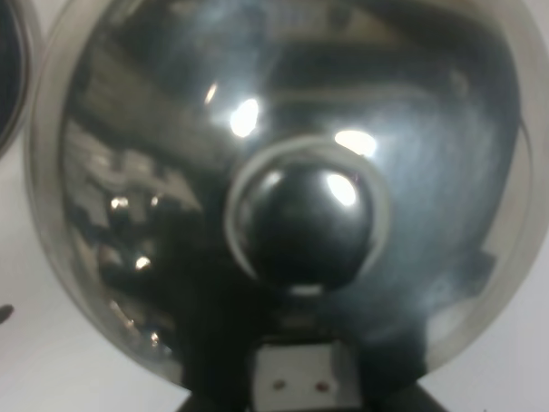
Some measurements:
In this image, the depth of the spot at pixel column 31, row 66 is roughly 16.4 centimetres.
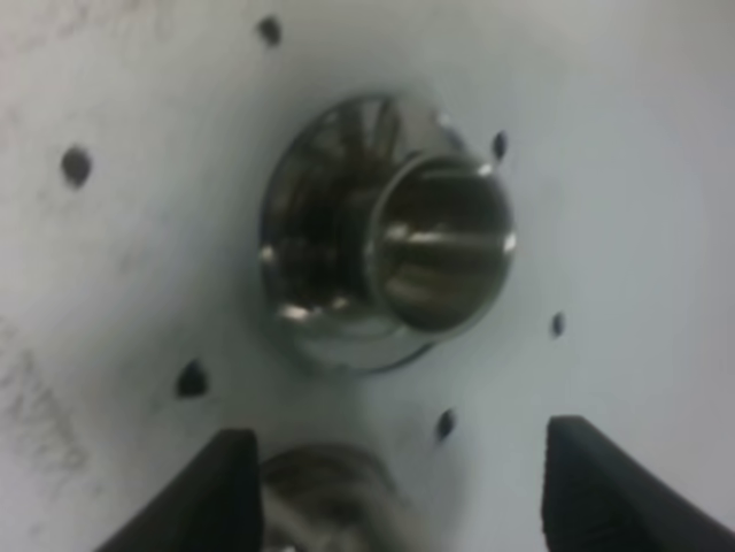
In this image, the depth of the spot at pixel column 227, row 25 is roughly 19.9 centimetres.
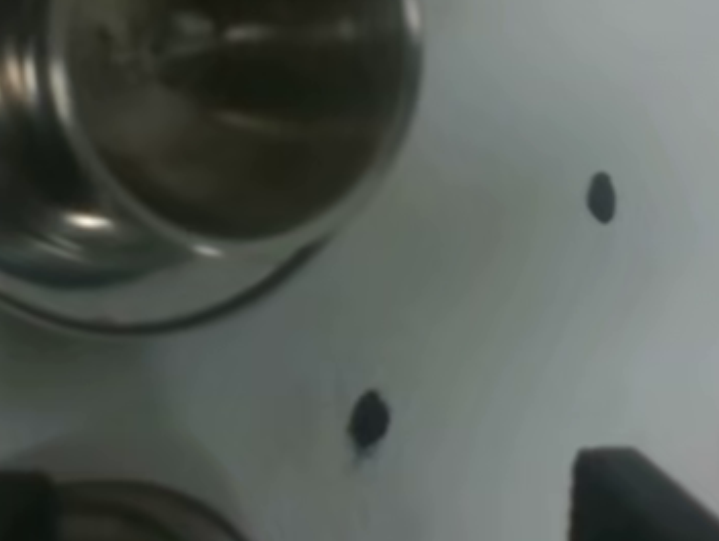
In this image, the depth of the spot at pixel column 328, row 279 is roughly 22.6 centimetres.
